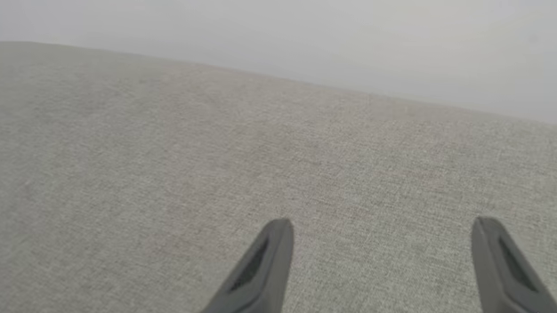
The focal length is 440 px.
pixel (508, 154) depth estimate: 10 inches.
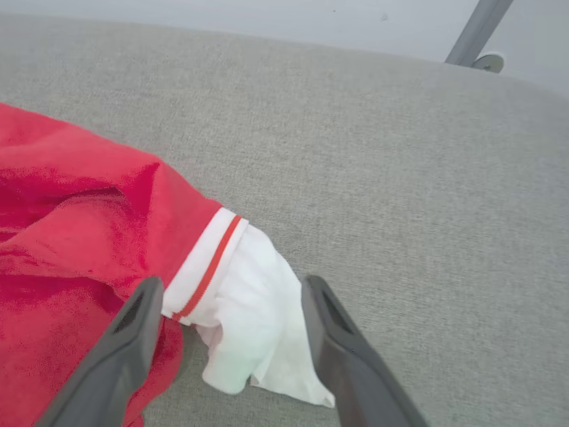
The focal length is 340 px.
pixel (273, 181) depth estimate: 10 inches.
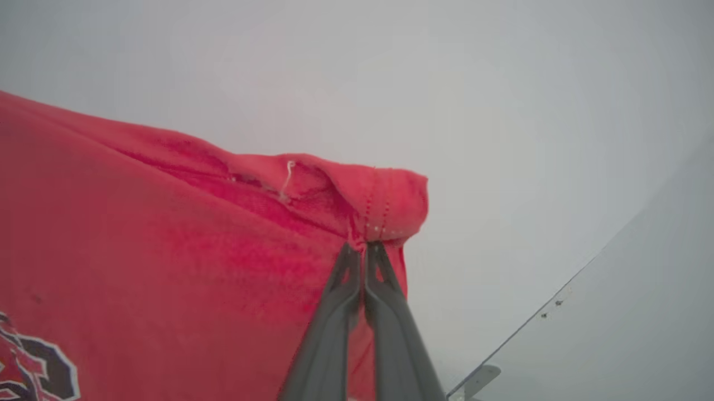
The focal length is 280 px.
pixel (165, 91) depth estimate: 13 inches.
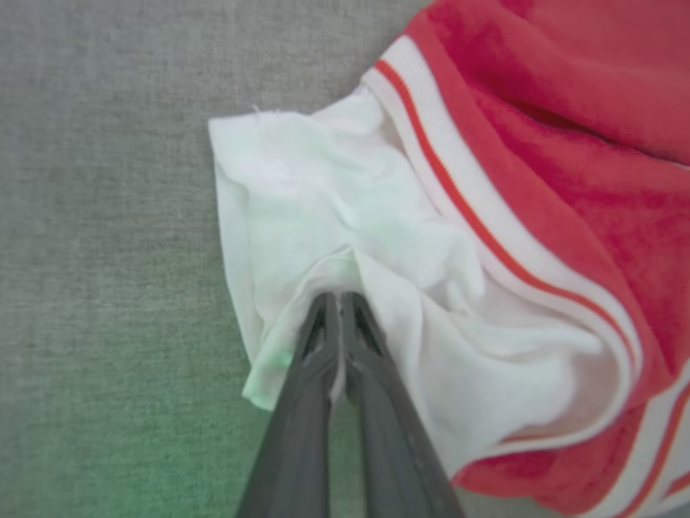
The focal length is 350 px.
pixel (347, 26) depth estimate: 4 inches.
